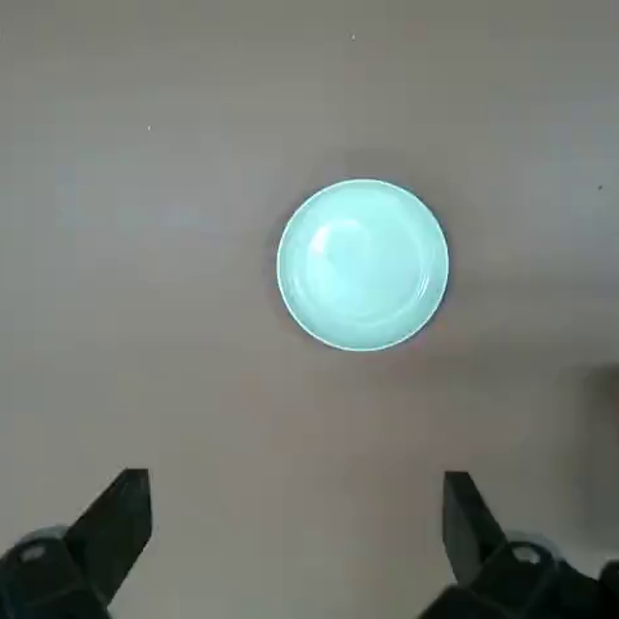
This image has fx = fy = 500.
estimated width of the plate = 20.2 cm.
